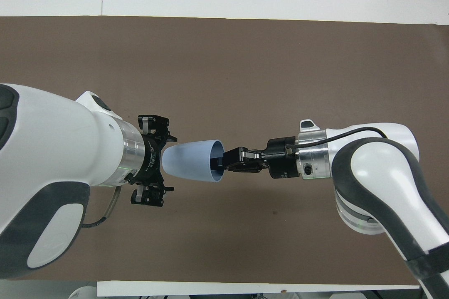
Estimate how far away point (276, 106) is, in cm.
86.6
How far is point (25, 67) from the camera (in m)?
0.88
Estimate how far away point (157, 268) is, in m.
0.82
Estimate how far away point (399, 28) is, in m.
0.89
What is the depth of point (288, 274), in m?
0.82
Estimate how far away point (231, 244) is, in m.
0.83
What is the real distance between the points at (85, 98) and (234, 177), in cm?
54.3
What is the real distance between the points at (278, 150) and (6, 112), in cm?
38.5
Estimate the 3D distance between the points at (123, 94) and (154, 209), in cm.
36.3
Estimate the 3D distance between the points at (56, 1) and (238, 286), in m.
1.04
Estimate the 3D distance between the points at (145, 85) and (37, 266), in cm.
68.6
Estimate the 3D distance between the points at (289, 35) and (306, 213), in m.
0.55
